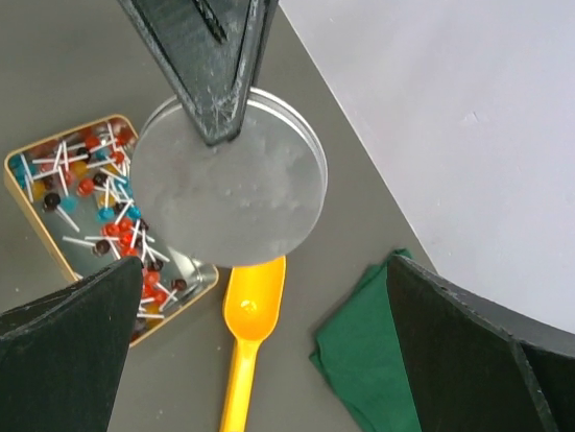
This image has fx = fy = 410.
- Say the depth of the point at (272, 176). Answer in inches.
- Around 6.5 inches.
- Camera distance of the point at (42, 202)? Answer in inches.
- Around 14.6 inches.
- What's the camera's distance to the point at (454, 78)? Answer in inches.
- Around 20.3 inches.
